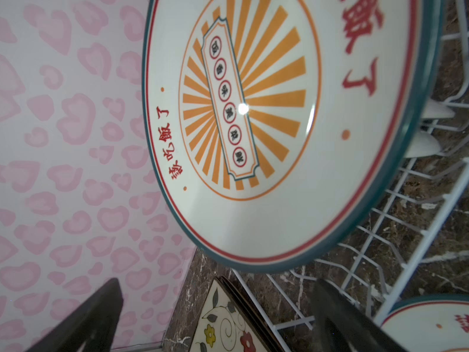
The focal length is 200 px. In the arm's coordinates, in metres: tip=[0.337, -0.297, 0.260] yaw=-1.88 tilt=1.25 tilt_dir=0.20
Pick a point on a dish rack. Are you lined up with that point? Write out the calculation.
Dish rack: pixel (378, 297)
Going straight down, the gripper lands at: (399, 291)
Error right in the image ~ -0.023 m
Error up in the image ~ -0.005 m
Image right, in the arm's axes = (cos(yaw), sin(yaw)) = (cos(-1.88), sin(-1.88)) = (-0.304, -0.953)
Image up, in the arm's axes = (-sin(yaw), cos(yaw)) = (0.953, -0.304)
Move = error right * image right + error up * image up = -0.023 * (-0.304, -0.953) + (-0.005) * (0.953, -0.304) = (0.002, 0.023) m
New position = tip + move = (0.337, -0.297) + (0.002, 0.023) = (0.339, -0.274) m
Length of the move = sqrt(0.002**2 + 0.023**2) = 0.023 m
Lined up (within 0.02 m)? 0.023 >= 0.02, so no
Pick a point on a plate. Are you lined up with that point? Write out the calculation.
Plate: pixel (285, 90)
Going straight down, the gripper lands at: (399, 291)
Error right in the image ~ 0.053 m (as if seen from straight overhead; perspective puts the point's pixel left of the landing spot)
Error up in the image ~ 0.084 m
Image right, in the arm's axes = (cos(yaw), sin(yaw)) = (cos(-1.88), sin(-1.88)) = (-0.304, -0.953)
Image up, in the arm's axes = (-sin(yaw), cos(yaw)) = (0.953, -0.304)
Move = error right * image right + error up * image up = 0.053 * (-0.304, -0.953) + 0.084 * (0.953, -0.304) = (0.064, -0.076) m
New position = tip + move = (0.337, -0.297) + (0.064, -0.076) = (0.401, -0.373) m
Length of the move = sqrt(0.064**2 + (-0.076)**2) = 0.099 m
Lined up (within 0.02 m)? 0.099 >= 0.02, so no
